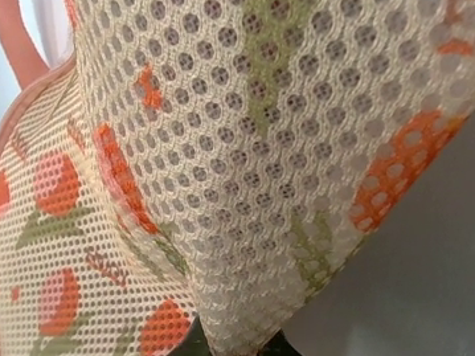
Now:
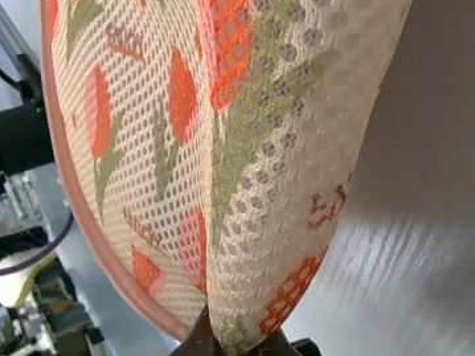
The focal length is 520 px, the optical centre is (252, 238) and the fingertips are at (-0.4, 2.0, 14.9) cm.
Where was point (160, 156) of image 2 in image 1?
out of view
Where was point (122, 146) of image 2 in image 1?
[82, 338]
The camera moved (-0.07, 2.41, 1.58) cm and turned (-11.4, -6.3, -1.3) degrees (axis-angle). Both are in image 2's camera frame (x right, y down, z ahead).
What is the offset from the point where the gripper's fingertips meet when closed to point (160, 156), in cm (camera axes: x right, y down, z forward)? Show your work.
Match in image 1: out of view, so can't triangulate
Estimated depth ≈ 15.8 cm
Right of the camera = (x - centre x) · depth / focal length = (160 - 252) · 15.8 / 520 = -2.8 cm
Down from the camera = (y - centre y) · depth / focal length = (156 - 238) · 15.8 / 520 = -2.5 cm
Offset = (right, down, depth) - fingertips = (-2.8, -2.5, 15.8) - (-0.4, 2.0, 14.9) = (-2.4, -4.5, 0.9) cm
Between the fingers? no
